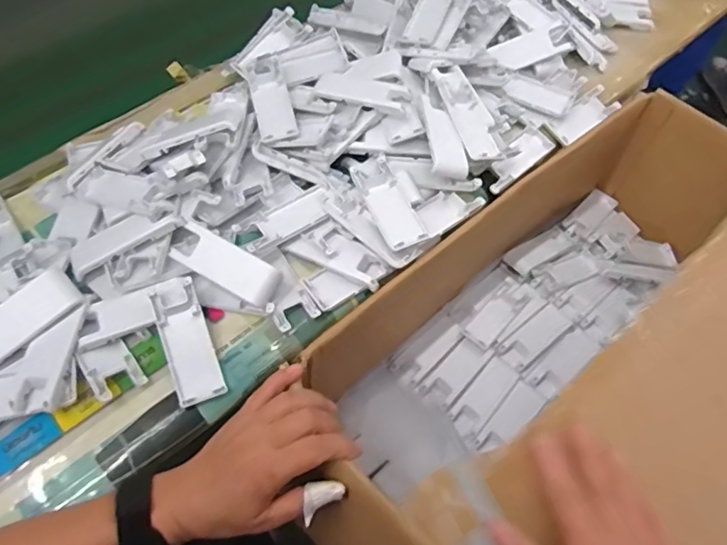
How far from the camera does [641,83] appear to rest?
2.348ft

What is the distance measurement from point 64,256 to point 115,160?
112 mm

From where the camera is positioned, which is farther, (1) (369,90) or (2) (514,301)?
(2) (514,301)

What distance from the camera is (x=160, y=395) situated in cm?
45.9

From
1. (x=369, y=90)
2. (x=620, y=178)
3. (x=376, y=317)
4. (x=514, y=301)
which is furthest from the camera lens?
(x=620, y=178)

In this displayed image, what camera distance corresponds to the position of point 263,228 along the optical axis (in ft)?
1.73

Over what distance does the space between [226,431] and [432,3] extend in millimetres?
532

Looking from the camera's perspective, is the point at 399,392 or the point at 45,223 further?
the point at 399,392

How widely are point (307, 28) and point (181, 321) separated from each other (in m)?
0.39

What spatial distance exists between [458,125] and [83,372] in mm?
419

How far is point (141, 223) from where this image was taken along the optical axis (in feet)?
1.67

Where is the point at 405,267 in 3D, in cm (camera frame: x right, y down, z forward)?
(3.8, -0.4, 50.1)

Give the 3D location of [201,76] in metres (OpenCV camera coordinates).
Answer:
(-0.194, -0.234, 0.661)

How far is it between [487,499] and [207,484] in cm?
19.1

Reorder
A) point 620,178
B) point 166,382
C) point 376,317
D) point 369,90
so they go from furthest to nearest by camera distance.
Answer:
1. point 620,178
2. point 369,90
3. point 376,317
4. point 166,382

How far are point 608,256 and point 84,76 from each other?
0.72m

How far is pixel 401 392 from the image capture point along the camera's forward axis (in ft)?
2.07

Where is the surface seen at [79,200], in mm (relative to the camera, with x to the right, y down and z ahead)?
(-276, -70, 535)

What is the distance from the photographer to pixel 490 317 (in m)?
0.68

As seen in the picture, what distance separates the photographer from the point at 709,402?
0.41 m

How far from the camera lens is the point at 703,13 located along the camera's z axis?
787 millimetres

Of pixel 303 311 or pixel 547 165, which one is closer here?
pixel 303 311

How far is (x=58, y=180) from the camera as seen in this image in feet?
1.82
